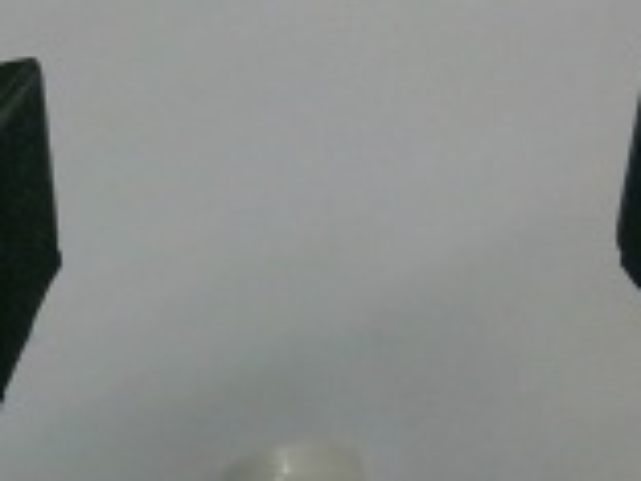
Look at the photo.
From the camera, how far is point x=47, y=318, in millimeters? 203 mm
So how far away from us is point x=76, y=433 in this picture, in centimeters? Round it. 19 cm
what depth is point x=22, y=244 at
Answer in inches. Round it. 4 in
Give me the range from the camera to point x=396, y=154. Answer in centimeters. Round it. 23 cm
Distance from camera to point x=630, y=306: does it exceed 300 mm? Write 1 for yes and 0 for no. 0
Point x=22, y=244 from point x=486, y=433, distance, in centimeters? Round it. 12 cm
